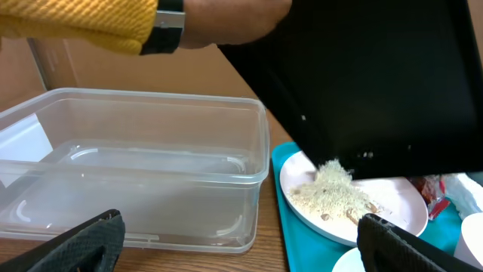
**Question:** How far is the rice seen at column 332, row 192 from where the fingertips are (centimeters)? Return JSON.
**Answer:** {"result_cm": 27.9}

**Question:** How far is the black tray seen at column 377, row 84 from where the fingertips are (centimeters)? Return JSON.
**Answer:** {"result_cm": 19.1}

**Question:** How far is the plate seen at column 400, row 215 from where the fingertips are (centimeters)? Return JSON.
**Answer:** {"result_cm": 30.2}

